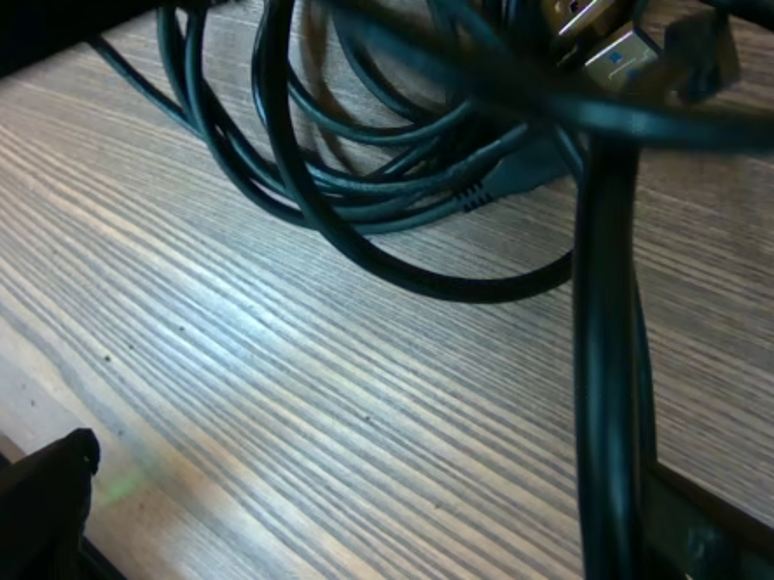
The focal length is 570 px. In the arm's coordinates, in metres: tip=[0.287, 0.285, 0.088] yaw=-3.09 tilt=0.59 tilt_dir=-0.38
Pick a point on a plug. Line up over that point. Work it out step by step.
Plug: pixel (626, 53)
Where the gripper would land: (511, 323)
Offset right in the picture ≈ 0.028 m
Offset up in the picture ≈ 0.076 m
Picture right, in the arm's axes = (cos(yaw), sin(yaw)) = (cos(-3.09), sin(-3.09)) = (-0.999, -0.052)
Picture up, in the arm's axes = (-sin(yaw), cos(yaw)) = (0.052, -0.999)
Move = offset right · picture right + offset up · picture up = 0.028 · (-0.999, -0.052) + 0.076 · (0.052, -0.999) = (-0.024, -0.077) m
New position = tip + move = (0.287, 0.285) + (-0.024, -0.077) = (0.263, 0.208) m
Length of the move = √((-0.024)² + (-0.077)²) = 0.081 m
Already lined up (within 0.02 m)? 0.081 ≥ 0.02, so no
